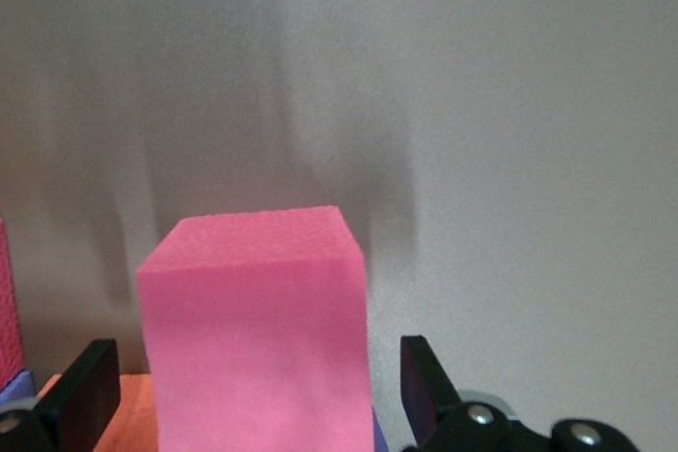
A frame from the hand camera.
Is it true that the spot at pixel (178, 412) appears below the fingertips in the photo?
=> Yep.
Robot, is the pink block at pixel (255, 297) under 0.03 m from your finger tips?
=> Nope
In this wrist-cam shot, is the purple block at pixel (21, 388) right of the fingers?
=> Nope
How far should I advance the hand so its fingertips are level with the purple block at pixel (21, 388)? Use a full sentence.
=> The along-axis distance from the fingertips to the purple block at pixel (21, 388) works out to 0.015 m.
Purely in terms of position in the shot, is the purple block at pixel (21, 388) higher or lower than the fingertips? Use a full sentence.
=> In the shot, the purple block at pixel (21, 388) appears lower than the fingertips.
